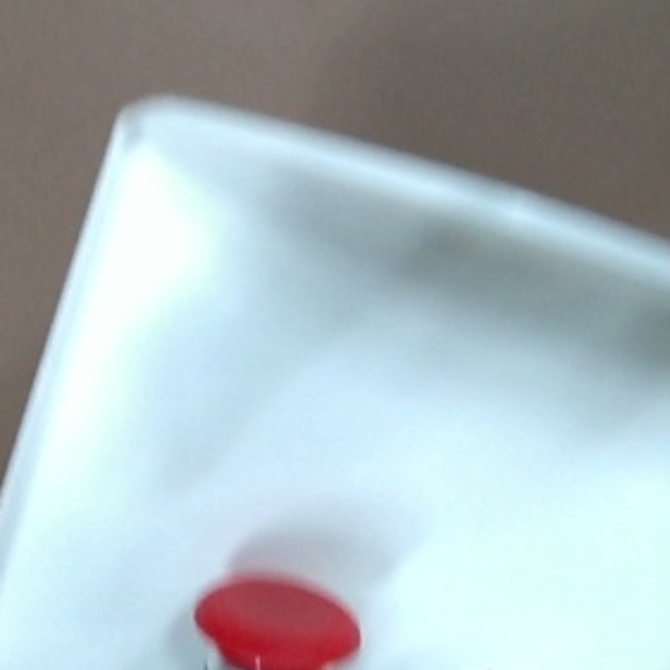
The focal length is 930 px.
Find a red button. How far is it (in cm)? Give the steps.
Position in the image: (270, 625)
Endpoints: (195, 613), (358, 640)
Apparent span = sqrt((358 - 195)^2 + (640 - 613)^2) = 165 px
Real span ≈ 3.6 cm
Depth = focal length * real span / apparent span = 930 * 3.6 / 165 = 20.3 cm
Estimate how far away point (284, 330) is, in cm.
21.3
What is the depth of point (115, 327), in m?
0.210
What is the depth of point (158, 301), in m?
0.210
